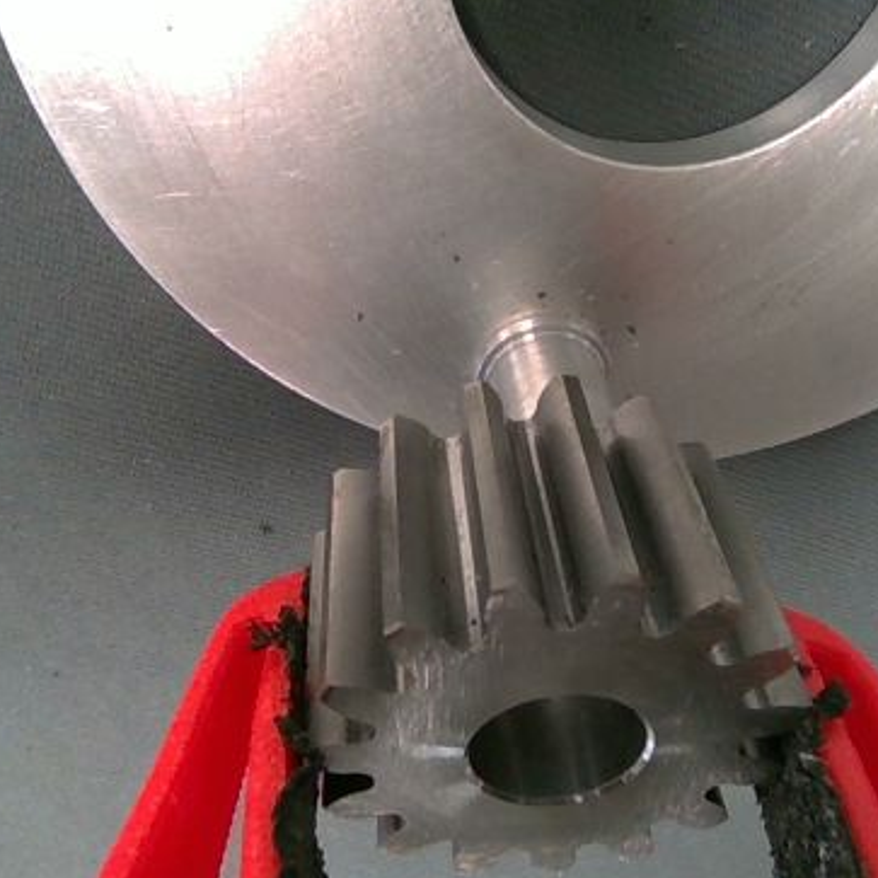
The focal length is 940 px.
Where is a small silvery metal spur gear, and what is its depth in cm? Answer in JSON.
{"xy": [552, 639], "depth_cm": 6.9}
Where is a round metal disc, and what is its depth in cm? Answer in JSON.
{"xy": [257, 78], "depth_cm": 9.3}
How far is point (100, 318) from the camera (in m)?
0.115
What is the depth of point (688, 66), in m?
0.102
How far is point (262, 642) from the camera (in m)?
0.080
